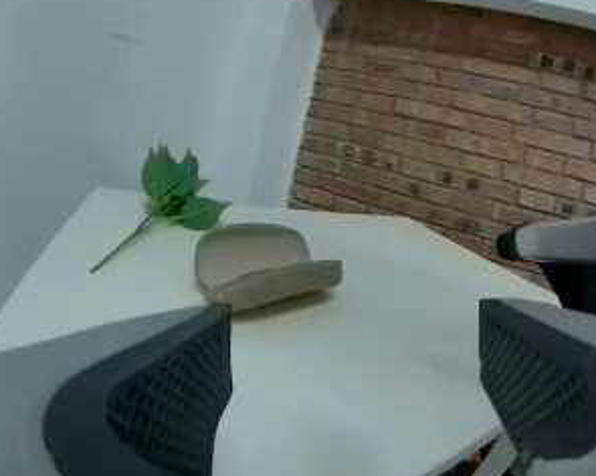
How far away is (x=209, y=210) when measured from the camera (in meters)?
0.516

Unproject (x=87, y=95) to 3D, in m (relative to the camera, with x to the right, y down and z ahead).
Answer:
(-0.449, -0.264, 0.545)

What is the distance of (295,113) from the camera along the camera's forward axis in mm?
957

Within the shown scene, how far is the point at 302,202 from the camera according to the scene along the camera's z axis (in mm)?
1066

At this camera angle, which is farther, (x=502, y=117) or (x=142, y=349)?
(x=502, y=117)

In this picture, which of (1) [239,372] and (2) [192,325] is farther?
(1) [239,372]

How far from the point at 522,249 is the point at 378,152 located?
778 mm

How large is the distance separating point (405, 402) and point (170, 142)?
77.2 cm

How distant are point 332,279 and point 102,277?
10.69 inches

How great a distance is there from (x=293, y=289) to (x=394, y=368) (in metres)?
0.134

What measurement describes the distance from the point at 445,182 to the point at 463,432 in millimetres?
735

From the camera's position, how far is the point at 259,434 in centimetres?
22.5

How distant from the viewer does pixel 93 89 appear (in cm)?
54.9

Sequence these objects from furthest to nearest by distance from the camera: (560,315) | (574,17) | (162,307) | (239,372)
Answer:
(574,17), (162,307), (239,372), (560,315)

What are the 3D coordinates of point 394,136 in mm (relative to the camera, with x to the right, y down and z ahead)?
(292, -306, 856)

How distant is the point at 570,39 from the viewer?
0.520m

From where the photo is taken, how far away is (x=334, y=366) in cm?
30.3

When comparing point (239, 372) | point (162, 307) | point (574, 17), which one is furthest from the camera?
point (574, 17)

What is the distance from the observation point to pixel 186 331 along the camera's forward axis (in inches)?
3.01

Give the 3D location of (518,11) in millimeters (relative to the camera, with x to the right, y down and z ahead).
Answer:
(585, -597, 530)

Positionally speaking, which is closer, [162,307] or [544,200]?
[162,307]

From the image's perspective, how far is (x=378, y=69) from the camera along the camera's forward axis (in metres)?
0.830

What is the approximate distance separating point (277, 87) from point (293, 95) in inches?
3.39
